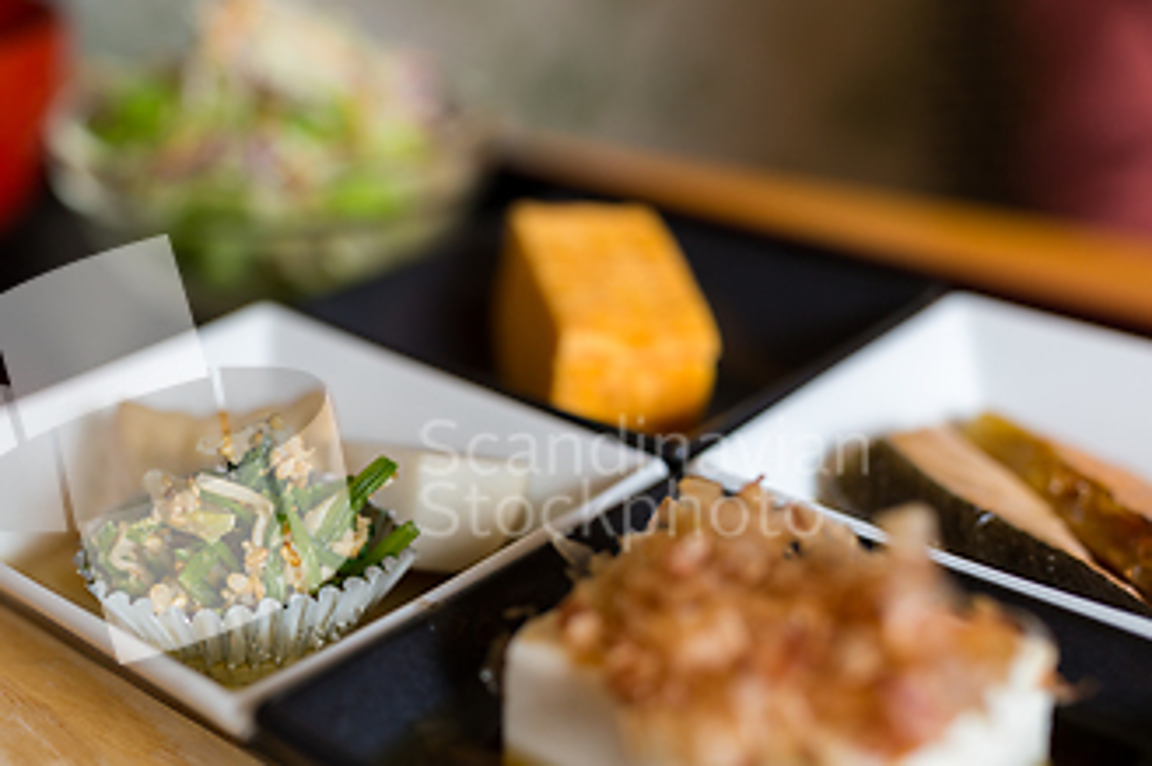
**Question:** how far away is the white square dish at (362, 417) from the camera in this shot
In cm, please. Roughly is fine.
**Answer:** 39

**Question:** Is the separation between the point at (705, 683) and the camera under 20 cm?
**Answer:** no

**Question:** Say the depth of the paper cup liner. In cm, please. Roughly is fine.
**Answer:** 33

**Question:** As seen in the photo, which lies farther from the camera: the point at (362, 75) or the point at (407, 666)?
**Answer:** point at (362, 75)

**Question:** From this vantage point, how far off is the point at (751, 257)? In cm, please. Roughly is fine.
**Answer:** 47

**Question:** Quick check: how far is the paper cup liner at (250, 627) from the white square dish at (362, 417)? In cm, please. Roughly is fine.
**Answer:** 7

